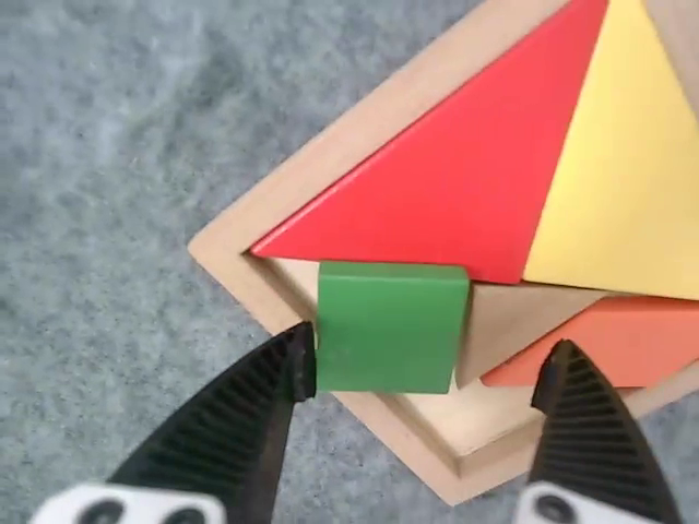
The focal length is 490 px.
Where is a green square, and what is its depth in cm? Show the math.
Location: (388, 325)
Opposite edges: (315, 326), (464, 331)
Size in the image = sqrt((464 - 315)^2 + (331 - 326)^2) = 149 px
True size: about 3.7 cm
Distance from the camera = focal length * true size / size in the image = 490 * 3.7 / 149 = 12.2 cm
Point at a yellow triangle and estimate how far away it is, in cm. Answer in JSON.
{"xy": [623, 186], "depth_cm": 11.4}
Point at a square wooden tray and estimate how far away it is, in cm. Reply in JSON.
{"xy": [329, 164], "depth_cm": 11.2}
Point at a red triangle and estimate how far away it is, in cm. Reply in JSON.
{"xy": [459, 176], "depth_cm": 11.3}
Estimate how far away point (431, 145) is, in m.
0.110
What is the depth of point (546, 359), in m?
0.113
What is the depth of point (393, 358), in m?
0.127
